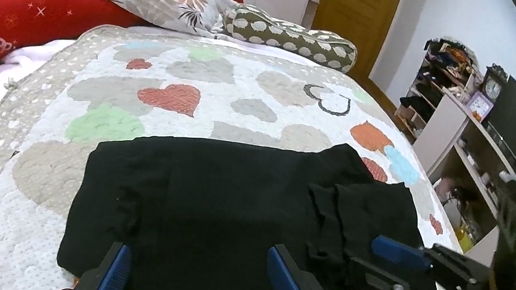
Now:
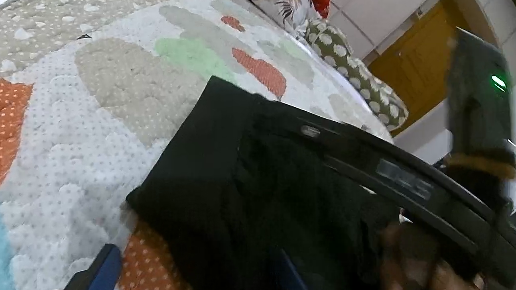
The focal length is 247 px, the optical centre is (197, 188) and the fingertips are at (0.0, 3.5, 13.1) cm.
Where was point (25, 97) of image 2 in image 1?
out of view
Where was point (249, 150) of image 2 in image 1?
[123, 197]
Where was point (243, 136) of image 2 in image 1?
[117, 188]
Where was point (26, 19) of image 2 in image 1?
out of view
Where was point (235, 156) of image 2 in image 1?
[116, 206]
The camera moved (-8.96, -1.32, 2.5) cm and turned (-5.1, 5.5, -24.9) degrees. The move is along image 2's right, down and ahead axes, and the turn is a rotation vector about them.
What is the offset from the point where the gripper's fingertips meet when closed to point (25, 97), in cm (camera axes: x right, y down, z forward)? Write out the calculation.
Same point in image 1: out of view, so can't triangulate
Estimated depth ≈ 12.0 cm
Right of the camera ≈ -10.9 cm
Down from the camera ≈ -5.8 cm
From the fingertips = (right, down, depth) − fingertips = (-10.9, -5.8, 12.0) − (0.0, 3.5, 13.1) = (-10.9, -9.3, -1.1) cm
If I closed now, would that point be between the fingertips? no
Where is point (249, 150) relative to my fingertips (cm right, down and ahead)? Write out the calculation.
Same point in image 1: (123, 197)
Lens distortion: small
With the camera's turn undone = (123, 197) rotated by (5.1, -5.5, 24.9) degrees = (105, 137)
Disparity in x = 105 − 249 = -144 px
Pixels from centre = 105 − 197 = -92 px
Depth = (focal length × move right − pixels from centre × move ahead) / disparity = (247 × (-8.96) − (-92) × 2.5) / (-144) = (-2213.12 − (-230)) / (-144) = -1983.12 / (-144) = 13.8 cm
Right of the camera = (x − centre x) × depth / focal length = (249 − 197) × 13.8 / 247 = 2.9 cm
Down from the camera = (y − centre y) × depth / focal length = (150 − 188) × 13.8 / 247 = -2.1 cm
From the fingertips = (right, down, depth) − fingertips = (2.9, -2.1, 13.8) − (0.0, 3.5, 13.1) = (2.9, -5.6, 0.7) cm
If I closed now, would that point be between the fingertips? no
